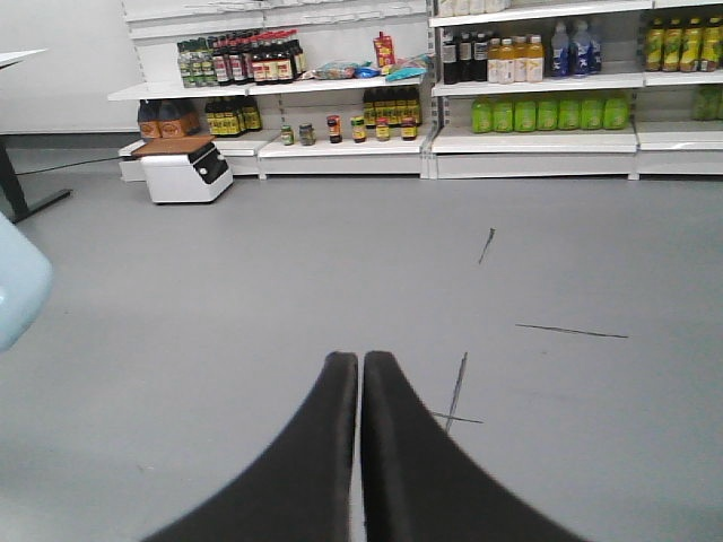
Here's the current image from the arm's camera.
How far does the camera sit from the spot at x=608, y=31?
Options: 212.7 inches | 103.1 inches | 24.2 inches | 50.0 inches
103.1 inches
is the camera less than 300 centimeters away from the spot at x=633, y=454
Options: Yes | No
Yes
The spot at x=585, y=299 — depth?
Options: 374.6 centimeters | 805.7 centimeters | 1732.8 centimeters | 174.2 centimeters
174.2 centimeters
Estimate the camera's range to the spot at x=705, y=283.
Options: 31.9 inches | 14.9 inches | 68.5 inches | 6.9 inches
68.5 inches
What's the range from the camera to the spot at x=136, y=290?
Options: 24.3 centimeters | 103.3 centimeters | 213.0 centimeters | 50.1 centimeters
213.0 centimeters
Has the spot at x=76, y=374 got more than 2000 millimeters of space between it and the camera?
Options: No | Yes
No
